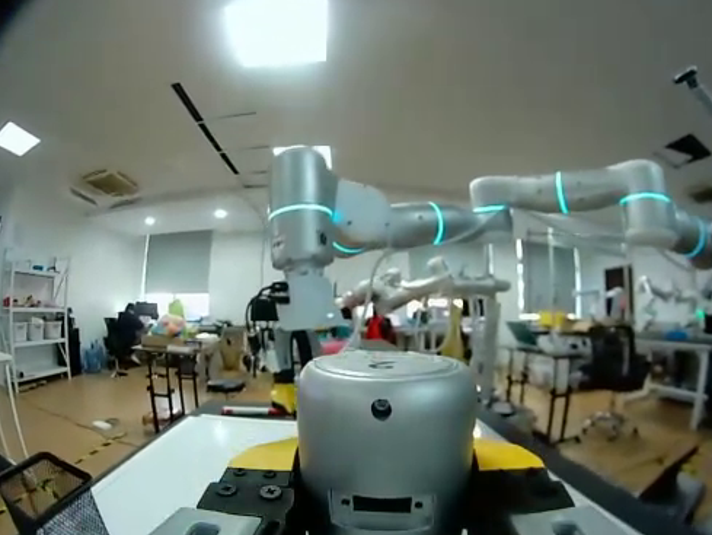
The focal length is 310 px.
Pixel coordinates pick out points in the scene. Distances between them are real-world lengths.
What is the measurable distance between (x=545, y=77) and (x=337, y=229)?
2227mm

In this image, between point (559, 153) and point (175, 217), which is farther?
point (175, 217)

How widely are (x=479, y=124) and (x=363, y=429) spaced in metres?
2.936

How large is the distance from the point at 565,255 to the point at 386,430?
18.873ft

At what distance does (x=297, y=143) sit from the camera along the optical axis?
9.661ft

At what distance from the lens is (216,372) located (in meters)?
3.291

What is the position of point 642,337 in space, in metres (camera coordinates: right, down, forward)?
(3.052, 0.636, 2.173)

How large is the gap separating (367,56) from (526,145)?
1.829 meters

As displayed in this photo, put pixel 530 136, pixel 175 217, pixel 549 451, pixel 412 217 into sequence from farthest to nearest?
1. pixel 175 217
2. pixel 530 136
3. pixel 412 217
4. pixel 549 451

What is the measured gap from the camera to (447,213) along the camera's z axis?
0.652m

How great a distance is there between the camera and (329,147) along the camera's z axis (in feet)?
10.048

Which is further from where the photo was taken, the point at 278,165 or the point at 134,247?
the point at 134,247

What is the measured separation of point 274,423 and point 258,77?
228.0 cm

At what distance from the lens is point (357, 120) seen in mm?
2560

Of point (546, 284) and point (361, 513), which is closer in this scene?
point (361, 513)

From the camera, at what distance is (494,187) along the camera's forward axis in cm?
67.5

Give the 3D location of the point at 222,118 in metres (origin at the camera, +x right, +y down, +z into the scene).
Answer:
(-1.216, -1.352, 2.356)

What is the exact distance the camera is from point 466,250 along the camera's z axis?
5414 millimetres

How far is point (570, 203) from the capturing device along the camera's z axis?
0.560 m

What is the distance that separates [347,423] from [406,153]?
336.3 cm

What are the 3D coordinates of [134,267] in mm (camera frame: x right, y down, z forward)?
(-4174, -158, 4723)

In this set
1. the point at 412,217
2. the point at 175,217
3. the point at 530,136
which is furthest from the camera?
the point at 175,217

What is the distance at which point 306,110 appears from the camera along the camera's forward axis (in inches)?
93.74
